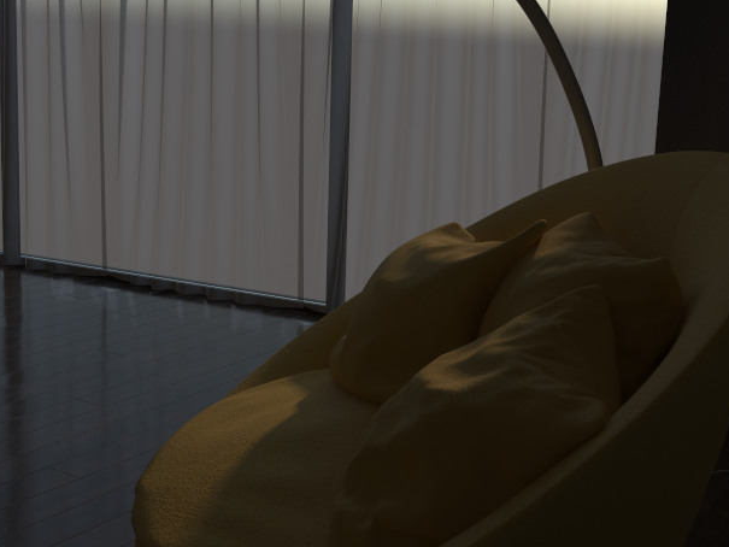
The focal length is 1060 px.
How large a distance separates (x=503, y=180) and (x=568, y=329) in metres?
2.42

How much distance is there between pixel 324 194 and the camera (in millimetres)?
4512

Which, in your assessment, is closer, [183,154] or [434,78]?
[434,78]

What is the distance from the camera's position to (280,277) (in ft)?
15.6

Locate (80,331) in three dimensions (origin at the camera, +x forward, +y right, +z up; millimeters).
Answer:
(4425, -1104, -223)

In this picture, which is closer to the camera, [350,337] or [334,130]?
[350,337]

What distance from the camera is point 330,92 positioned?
4.40m

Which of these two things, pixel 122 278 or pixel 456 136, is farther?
pixel 122 278

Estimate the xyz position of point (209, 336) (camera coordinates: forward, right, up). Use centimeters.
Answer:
(438, -61, -25)

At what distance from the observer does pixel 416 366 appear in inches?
85.4

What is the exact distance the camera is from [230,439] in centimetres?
214

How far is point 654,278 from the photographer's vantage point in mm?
1757

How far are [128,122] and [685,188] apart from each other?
135 inches

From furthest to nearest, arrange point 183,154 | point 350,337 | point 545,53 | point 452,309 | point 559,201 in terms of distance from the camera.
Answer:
1. point 183,154
2. point 545,53
3. point 559,201
4. point 350,337
5. point 452,309

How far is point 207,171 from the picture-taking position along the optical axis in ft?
16.1

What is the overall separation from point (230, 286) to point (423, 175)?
1.11 m

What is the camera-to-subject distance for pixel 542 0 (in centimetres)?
390

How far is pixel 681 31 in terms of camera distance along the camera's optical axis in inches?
130

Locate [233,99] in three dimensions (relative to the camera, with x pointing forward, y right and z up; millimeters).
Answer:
(4741, -568, 765)

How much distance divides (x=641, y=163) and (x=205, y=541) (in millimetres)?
1229

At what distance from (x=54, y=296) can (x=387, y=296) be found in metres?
3.06

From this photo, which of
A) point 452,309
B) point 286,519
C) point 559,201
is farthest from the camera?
point 559,201

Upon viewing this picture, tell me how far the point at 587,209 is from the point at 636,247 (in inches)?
9.4
